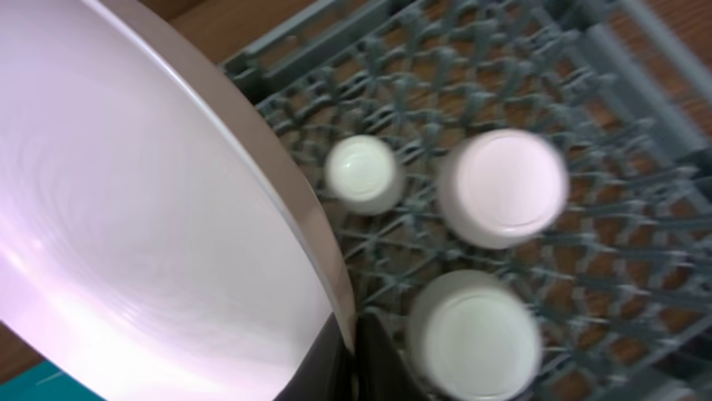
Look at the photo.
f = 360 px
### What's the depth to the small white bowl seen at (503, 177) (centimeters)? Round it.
32

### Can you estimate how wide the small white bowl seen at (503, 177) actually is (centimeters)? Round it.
11

